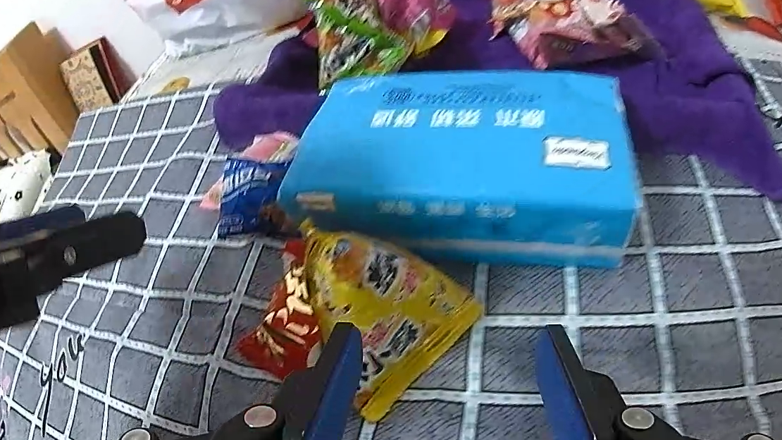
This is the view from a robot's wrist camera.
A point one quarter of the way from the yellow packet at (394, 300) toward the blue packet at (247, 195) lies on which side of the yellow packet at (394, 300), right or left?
left
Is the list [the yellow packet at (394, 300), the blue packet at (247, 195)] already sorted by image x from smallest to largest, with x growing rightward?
no
